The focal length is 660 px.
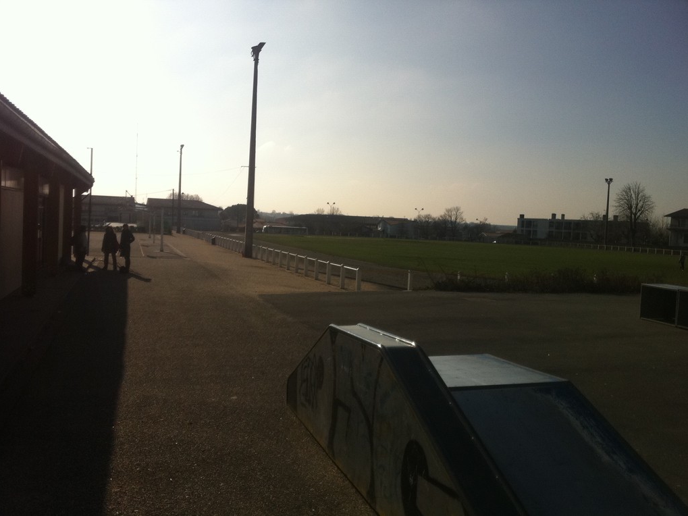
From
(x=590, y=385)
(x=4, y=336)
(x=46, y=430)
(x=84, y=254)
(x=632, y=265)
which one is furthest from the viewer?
(x=632, y=265)

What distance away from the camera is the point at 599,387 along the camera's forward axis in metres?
8.16

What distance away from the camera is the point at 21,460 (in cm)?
495

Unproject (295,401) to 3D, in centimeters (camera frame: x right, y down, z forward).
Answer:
(-47, 139, 634)

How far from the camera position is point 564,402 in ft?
14.7

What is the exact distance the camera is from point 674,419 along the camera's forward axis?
687 cm

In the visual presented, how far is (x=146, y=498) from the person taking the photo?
4351 millimetres

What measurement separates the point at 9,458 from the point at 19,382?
8.75 feet

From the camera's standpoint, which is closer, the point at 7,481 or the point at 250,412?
the point at 7,481

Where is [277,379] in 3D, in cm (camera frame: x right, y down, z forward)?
(-79, 146, 789)

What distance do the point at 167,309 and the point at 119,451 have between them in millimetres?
8865

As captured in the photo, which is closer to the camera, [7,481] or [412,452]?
[412,452]

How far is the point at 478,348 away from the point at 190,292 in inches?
357

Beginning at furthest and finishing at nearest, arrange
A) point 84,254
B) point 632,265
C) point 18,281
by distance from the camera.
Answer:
point 632,265 > point 84,254 > point 18,281

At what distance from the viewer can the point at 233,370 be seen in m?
8.37

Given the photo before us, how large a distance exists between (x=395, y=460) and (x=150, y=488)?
5.79ft

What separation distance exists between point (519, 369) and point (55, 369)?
18.9 feet

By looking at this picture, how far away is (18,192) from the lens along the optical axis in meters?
16.4

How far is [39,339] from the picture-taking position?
10.1 m

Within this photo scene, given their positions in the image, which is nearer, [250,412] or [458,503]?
[458,503]

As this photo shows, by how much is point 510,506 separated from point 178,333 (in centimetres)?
864

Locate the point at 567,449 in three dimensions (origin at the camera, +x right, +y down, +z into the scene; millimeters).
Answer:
(1419, 1216, 4173)

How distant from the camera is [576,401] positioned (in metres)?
4.49
